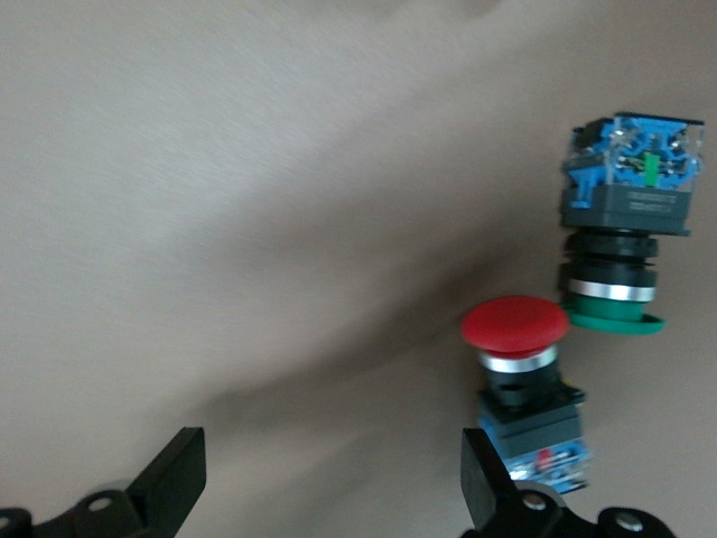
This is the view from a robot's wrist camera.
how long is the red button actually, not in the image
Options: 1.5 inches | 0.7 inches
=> 1.5 inches
